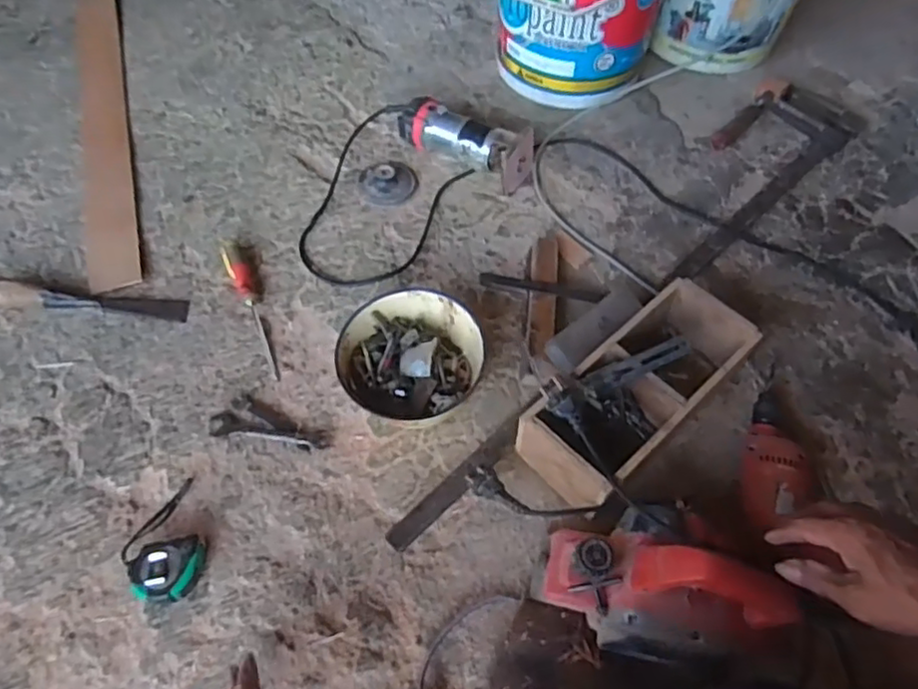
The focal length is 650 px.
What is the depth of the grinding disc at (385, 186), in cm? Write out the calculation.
Edges: (358, 183), (419, 183)
True span ~ 9.7 cm
Span in the image = 419 - 358 = 61 px
Depth = focal length * true span / span in the image = 650 * 9.7 / 61 = 103.4 cm
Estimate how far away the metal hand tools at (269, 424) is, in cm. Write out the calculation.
Edges: (209, 418), (330, 435)
True span ~ 15.6 cm
Span in the image = sqrt((330 - 209)**2 + (435 - 418)**2) = 122 px
Depth = focal length * true span / span in the image = 650 * 15.6 / 122 = 83.1 cm
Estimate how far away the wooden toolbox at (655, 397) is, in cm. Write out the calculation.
Edges: (540, 477), (722, 301)
True span ~ 31.2 cm
Span in the image = sqrt((722 - 540)**2 + (477 - 301)**2) = 253 px
Depth = focal length * true span / span in the image = 650 * 31.2 / 253 = 80.2 cm
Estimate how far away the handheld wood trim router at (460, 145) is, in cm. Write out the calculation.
Edges: (406, 107), (532, 170)
True span ~ 23.1 cm
Span in the image = sqrt((532 - 406)**2 + (170 - 107)**2) = 141 px
Depth = focal length * true span / span in the image = 650 * 23.1 / 141 = 106.5 cm
